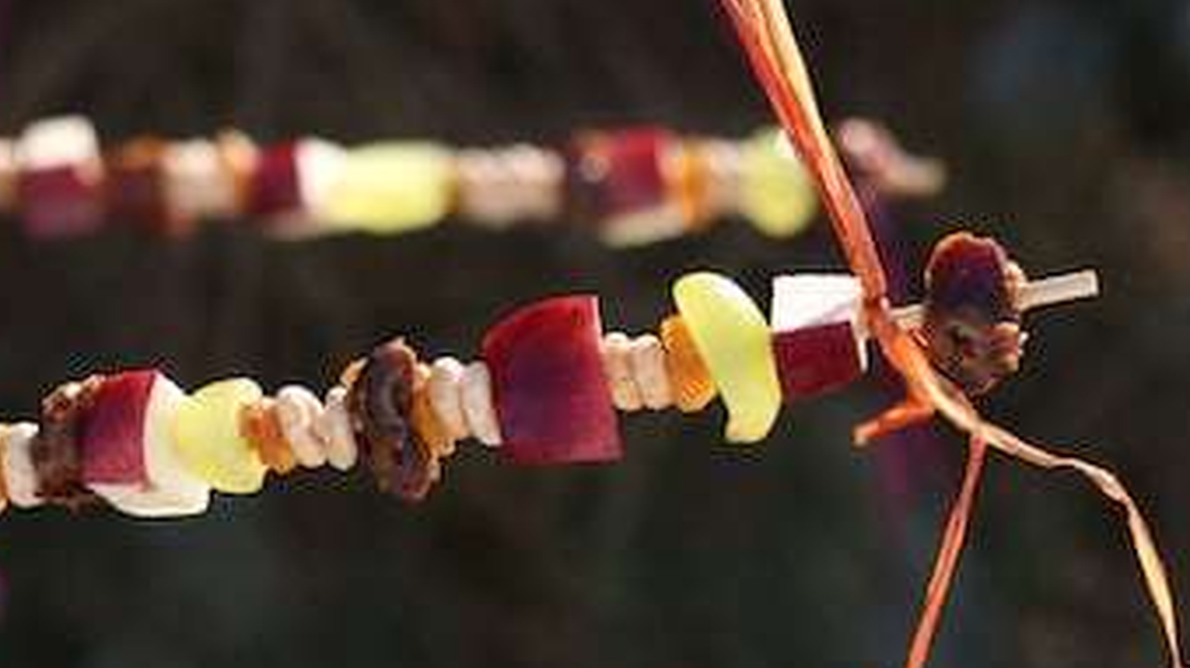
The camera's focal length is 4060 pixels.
<question>From where this photo was taken, how far away is the fruit garland located at (341, 424)?
A. 324 millimetres
B. 80 millimetres
C. 161 millimetres
D. 652 millimetres</question>
<answer>D</answer>
<question>Is distance camera to the dried berry located at (974, 313) smaller than 300 millimetres?
A. No
B. Yes</question>
<answer>A</answer>
<question>what depth is the red apple slice located at (551, 382) at
A. 145 millimetres
B. 305 millimetres
C. 640 millimetres</question>
<answer>C</answer>
<question>I'm checking: the spot at (750, 354) further than 2000 millimetres from the camera?
A. Yes
B. No</question>
<answer>B</answer>
<question>Checking: how far is the spot at (638, 372) from my camera right now?
A. 1198 millimetres
B. 646 millimetres</question>
<answer>B</answer>
<question>Work out how far the spot at (558, 372) is from the camera's viewpoint.
A. 1133 millimetres
B. 640 millimetres</question>
<answer>B</answer>
<question>Please tell me the depth of the spot at (50, 466) as seen from the camera.
A. 663 millimetres
B. 309 millimetres
C. 144 millimetres
D. 1423 millimetres</question>
<answer>A</answer>
<question>Could you tell me how far apart the fruit garland located at (341, 424) and the spot at (638, 372) really are?
A. 49 millimetres
B. 26 millimetres
C. 7 millimetres
D. 14 millimetres</question>
<answer>A</answer>
